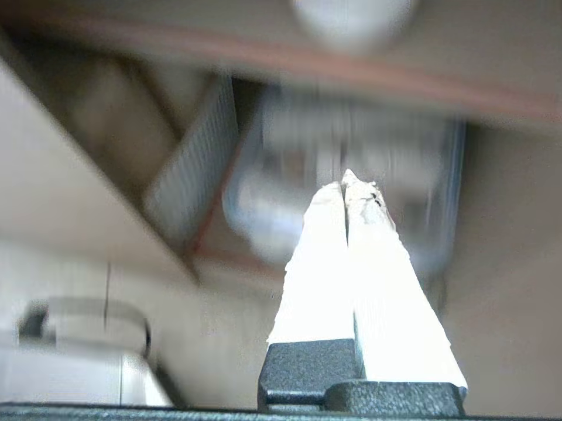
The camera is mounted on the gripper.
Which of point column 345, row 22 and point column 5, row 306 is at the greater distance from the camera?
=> point column 5, row 306
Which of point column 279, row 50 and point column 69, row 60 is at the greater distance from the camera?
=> point column 69, row 60
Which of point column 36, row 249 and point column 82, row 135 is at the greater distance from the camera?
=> point column 36, row 249
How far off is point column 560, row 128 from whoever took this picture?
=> ~306 mm
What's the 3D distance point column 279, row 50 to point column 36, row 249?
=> ~749 mm
